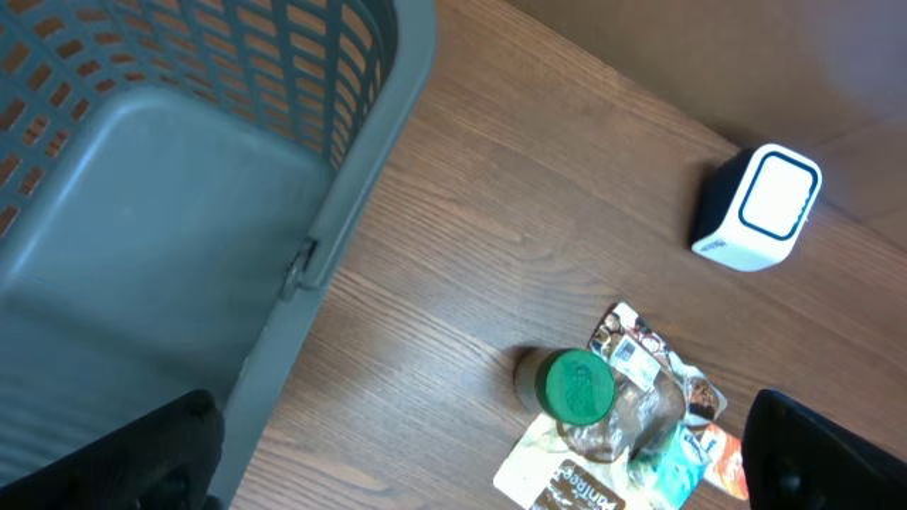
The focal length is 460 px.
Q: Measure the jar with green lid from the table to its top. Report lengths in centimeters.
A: Its top is 8.6cm up.
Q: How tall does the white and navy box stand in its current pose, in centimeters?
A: It's 8.9cm tall.
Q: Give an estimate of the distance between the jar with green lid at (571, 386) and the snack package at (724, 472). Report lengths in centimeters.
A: Best guess: 23.0cm.
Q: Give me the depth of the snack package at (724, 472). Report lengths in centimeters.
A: I'd say 47.9cm.
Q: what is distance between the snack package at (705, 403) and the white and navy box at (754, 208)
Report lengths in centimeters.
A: Close to 21.4cm.
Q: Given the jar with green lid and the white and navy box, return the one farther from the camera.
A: That's the white and navy box.
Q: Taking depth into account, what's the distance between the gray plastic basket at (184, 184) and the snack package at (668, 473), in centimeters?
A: Somewhere around 53.2cm.
